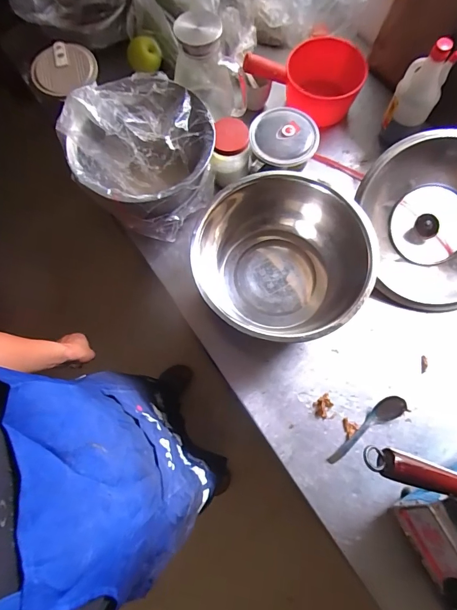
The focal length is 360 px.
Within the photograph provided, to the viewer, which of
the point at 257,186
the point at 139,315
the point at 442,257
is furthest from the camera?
the point at 139,315

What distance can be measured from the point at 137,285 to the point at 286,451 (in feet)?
4.900

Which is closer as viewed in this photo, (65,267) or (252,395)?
(252,395)

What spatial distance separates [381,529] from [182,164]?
0.818 metres

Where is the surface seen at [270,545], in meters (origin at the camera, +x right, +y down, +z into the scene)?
(0.168, 0.971, 1.443)

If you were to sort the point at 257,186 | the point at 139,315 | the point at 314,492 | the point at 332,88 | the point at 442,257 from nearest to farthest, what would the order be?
1. the point at 314,492
2. the point at 257,186
3. the point at 442,257
4. the point at 332,88
5. the point at 139,315

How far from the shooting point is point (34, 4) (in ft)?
2.679

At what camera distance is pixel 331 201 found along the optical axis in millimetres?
690

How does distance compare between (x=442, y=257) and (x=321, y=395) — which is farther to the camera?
(x=442, y=257)

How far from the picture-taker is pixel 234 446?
1.688 meters

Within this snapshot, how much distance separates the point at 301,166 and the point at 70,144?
46.0cm

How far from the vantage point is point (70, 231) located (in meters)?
2.002

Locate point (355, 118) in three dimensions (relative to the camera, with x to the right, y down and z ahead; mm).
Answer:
(329, -482, 926)

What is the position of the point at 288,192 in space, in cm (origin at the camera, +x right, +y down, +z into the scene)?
(12.0, -22.4, 71.1)

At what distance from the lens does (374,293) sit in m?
0.749

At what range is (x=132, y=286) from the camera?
6.454 feet

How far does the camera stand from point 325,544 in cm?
140.3

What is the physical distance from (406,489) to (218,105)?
0.927 metres

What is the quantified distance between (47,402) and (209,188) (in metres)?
0.553

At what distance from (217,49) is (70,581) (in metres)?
0.814

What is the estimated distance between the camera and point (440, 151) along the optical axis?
0.709 meters

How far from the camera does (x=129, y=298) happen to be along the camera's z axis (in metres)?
1.965

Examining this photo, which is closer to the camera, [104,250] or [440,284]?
[440,284]
